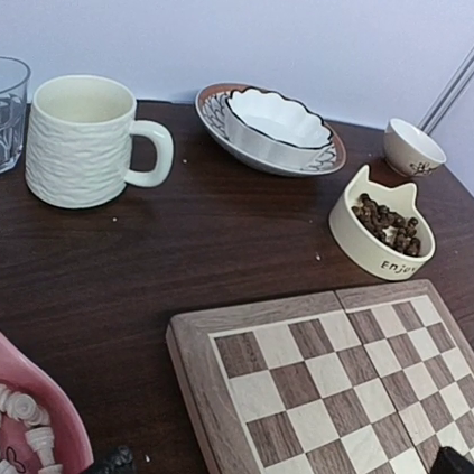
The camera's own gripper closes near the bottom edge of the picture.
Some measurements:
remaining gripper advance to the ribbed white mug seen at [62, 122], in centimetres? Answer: About 19.1 centimetres
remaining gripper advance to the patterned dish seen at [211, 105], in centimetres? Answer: About 40.2 centimetres
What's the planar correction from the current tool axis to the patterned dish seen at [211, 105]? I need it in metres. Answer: Left: 0.089 metres, up: 0.102 metres
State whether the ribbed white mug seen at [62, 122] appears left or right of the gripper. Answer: Left
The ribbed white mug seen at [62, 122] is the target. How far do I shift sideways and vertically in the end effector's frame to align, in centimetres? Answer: Left: 16.3 centimetres, up: 9.5 centimetres
